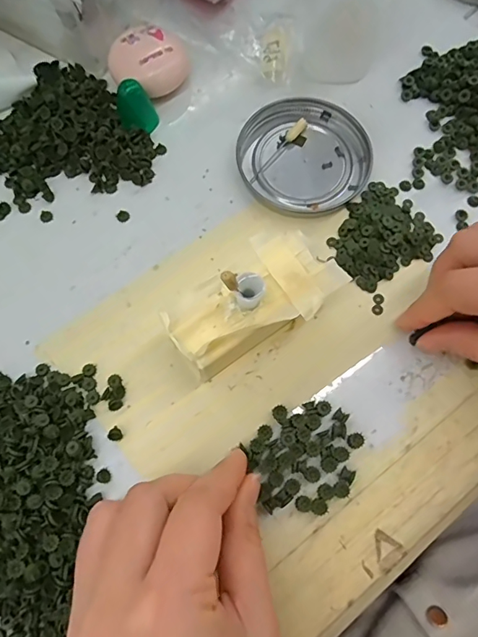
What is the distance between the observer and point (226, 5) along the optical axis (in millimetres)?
311

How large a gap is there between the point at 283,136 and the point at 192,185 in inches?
2.57

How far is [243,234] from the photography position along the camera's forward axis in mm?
268

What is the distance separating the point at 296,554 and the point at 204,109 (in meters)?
0.261

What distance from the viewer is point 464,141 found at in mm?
283

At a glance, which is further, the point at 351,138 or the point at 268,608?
the point at 351,138

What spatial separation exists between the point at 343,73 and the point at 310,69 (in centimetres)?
2.2

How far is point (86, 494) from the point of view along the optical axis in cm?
22.2

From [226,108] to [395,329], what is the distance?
0.173 meters

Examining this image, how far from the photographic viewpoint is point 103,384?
0.241 metres

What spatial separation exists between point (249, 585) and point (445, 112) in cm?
29.0

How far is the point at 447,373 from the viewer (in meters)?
0.244

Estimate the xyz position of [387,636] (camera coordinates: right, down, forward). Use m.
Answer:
(0.087, 0.186, 0.269)

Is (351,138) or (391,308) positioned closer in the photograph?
(391,308)

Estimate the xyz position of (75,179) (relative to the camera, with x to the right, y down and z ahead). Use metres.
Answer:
(-0.099, -0.085, 0.279)

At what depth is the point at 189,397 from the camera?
0.787ft

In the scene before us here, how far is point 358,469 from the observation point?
0.230m

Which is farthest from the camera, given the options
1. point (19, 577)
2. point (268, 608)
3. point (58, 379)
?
point (58, 379)

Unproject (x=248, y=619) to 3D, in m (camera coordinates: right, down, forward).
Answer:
(0.003, 0.108, 0.165)

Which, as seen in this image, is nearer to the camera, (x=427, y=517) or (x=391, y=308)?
(x=427, y=517)

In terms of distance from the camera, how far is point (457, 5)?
1.062 ft

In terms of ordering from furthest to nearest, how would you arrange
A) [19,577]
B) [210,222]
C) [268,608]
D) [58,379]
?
[210,222] → [58,379] → [19,577] → [268,608]

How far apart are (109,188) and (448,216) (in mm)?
203
